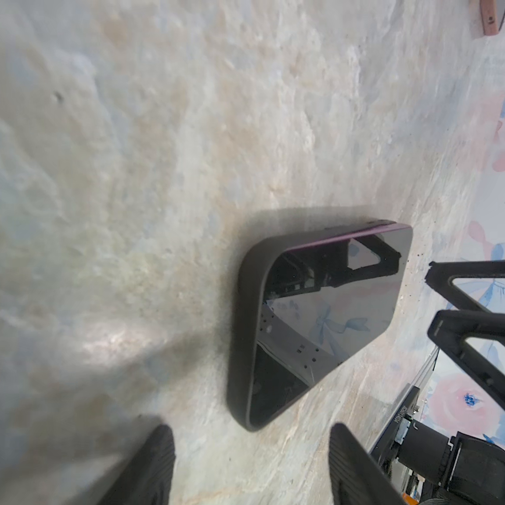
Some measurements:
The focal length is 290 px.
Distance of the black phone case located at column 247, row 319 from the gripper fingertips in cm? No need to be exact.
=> 4 cm
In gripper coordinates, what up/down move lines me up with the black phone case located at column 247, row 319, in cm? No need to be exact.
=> up 3 cm
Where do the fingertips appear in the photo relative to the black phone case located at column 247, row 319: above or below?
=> below
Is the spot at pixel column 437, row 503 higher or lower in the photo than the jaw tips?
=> lower
